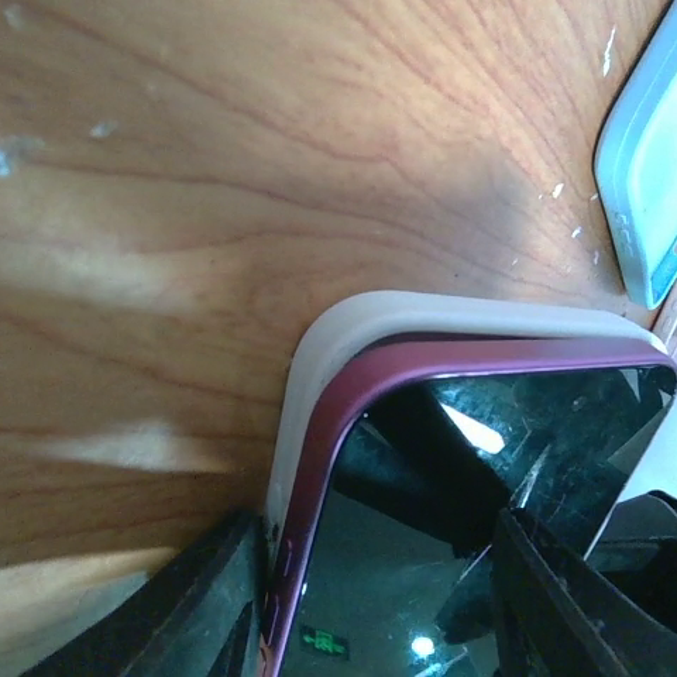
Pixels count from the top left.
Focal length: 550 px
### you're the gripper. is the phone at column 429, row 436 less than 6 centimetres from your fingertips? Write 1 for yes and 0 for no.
1

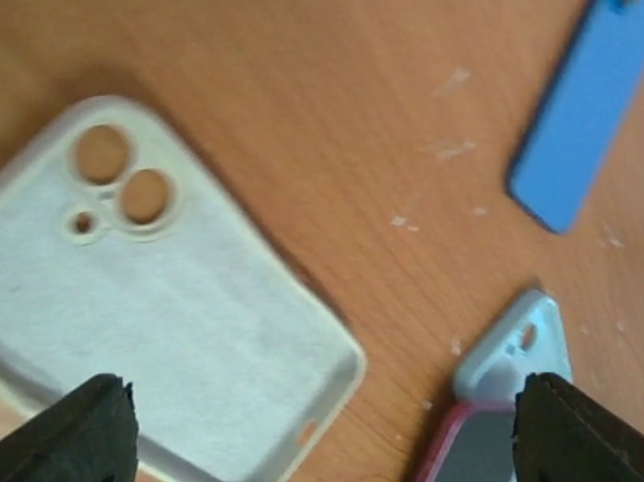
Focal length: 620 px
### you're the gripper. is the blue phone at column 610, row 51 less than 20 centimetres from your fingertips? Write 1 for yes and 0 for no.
0

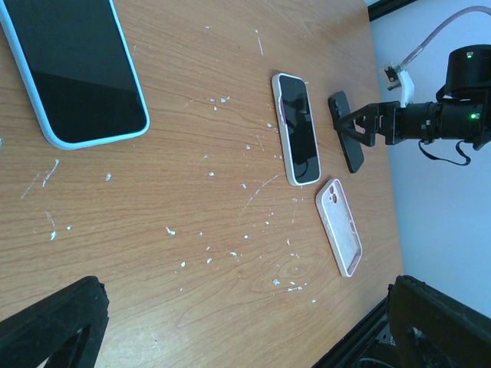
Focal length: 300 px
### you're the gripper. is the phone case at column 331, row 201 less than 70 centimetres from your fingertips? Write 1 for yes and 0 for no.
1

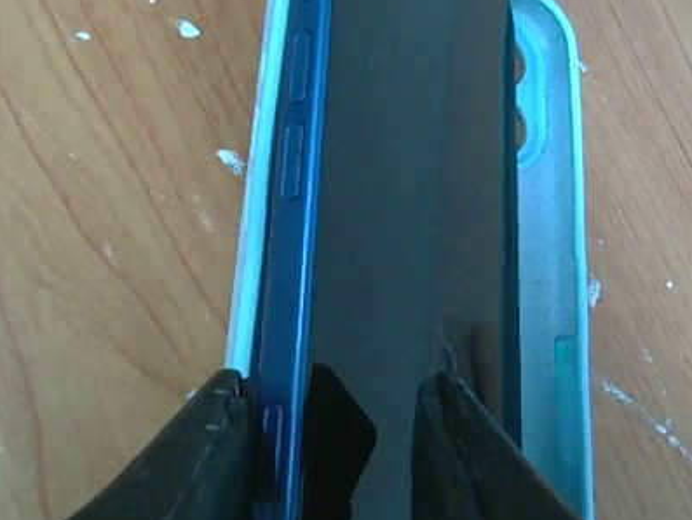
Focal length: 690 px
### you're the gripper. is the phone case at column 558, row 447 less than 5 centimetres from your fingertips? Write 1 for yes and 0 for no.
0

